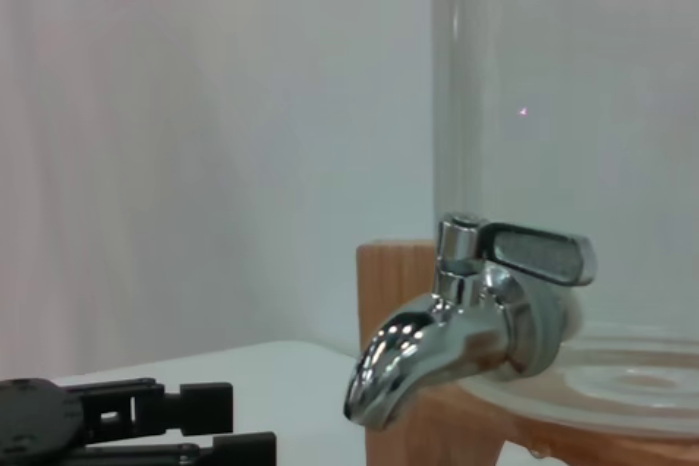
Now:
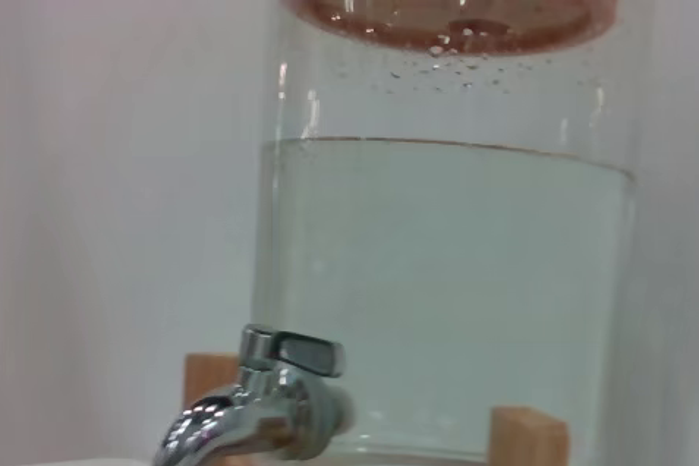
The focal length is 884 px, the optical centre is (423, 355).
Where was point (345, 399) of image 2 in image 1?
[570, 295]
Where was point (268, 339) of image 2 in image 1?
[474, 233]
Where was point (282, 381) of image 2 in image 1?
[488, 282]
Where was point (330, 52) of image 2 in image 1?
out of view
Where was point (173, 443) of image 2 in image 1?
[367, 373]
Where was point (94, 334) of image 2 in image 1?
[248, 214]
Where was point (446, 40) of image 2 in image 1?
out of view
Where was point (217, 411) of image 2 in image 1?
[415, 331]
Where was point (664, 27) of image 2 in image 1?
out of view
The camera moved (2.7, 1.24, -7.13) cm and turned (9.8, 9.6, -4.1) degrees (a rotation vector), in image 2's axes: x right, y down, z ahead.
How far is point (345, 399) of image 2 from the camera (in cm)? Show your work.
Match in image 1: (570, 295)
Lens distortion: small
With the camera's turn undone = (570, 295) rotated by (-9.8, -9.6, 4.1) degrees = (419, 452)
Disparity in x = 419 - 345 = 74 px
Pixels from centre = 419 - 423 = -4 px
Depth = (focal length · move right - pixels from centre · move ahead) / disparity = (884 · 2.7 - (-4) · (-7.13)) / 74 = (2386.8 - 28.52) / 74 = 2358.28 / 74 = 31.9 cm
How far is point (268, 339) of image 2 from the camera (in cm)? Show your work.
Match in image 1: (474, 233)
Lens distortion: small
With the camera's turn undone = (474, 233) rotated by (-9.8, -9.6, 4.1) degrees = (329, 384)
Disparity in x = 329 - 268 = 61 px
Pixels from centre = 329 - 423 = -94 px
Depth = (focal length · move right - pixels from centre · move ahead) / disparity = (884 · 2.7 - (-94) · (-7.13)) / 61 = (2386.8 - 670.22) / 61 = 1716.58 / 61 = 28.1 cm
